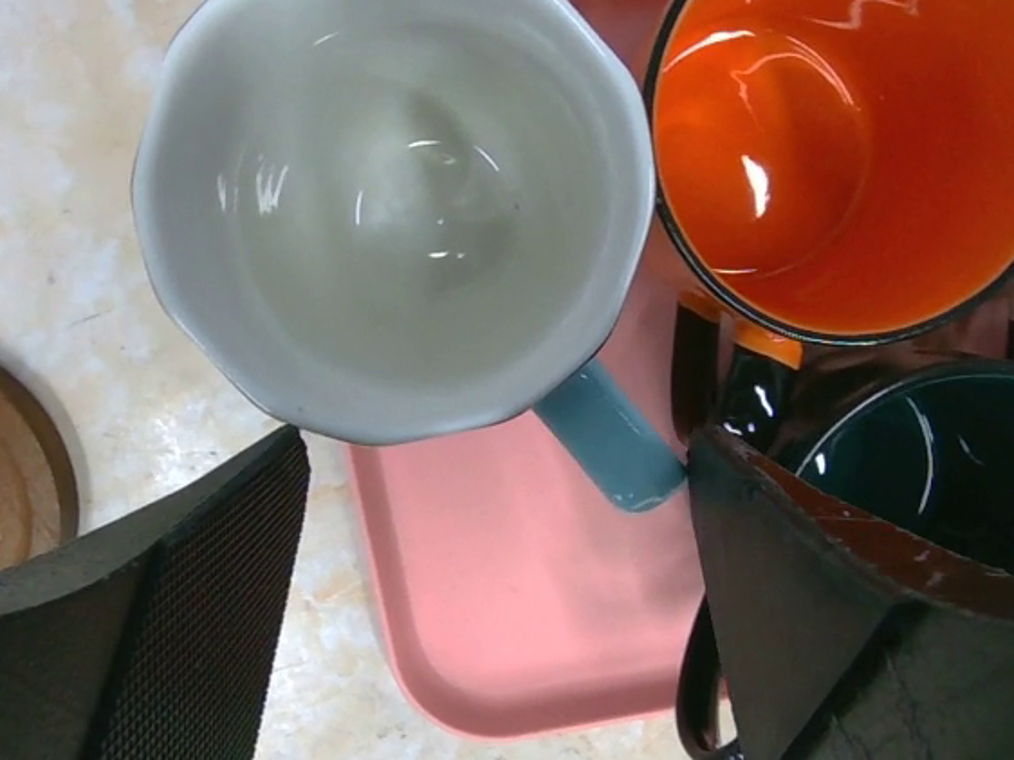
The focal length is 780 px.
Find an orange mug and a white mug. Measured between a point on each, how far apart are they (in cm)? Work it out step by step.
Orange mug: at (868, 78), depth ≈ 20.8 cm
White mug: at (396, 172), depth ≈ 13.5 cm
Difference in the image plane ≈ 12.5 cm
Depth difference = 20.8 - 13.5 = 7.3 cm
Total distance = √(difference in the image plane² + depth difference²) = √(12.5² + 7.3²) = 14.5 cm
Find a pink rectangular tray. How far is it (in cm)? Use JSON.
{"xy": [538, 587], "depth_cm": 25.2}
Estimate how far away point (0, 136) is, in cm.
23.3
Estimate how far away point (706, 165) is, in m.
0.228
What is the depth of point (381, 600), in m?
0.245
